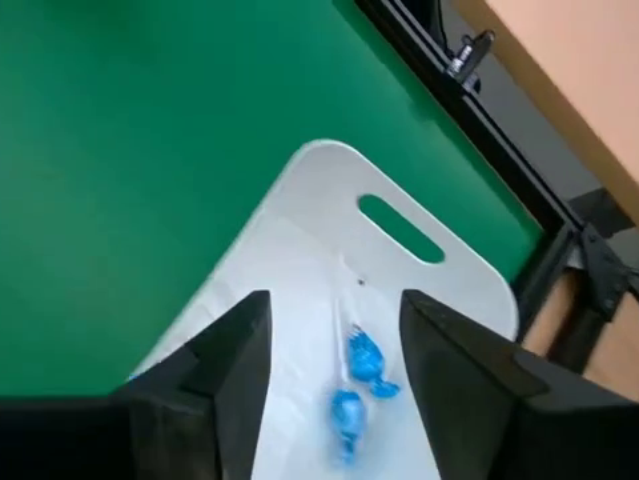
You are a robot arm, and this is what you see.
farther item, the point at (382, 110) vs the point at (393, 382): The point at (382, 110)
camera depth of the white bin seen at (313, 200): 0.239 m
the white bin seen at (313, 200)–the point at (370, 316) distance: 0.087 m
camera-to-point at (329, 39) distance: 0.337 m
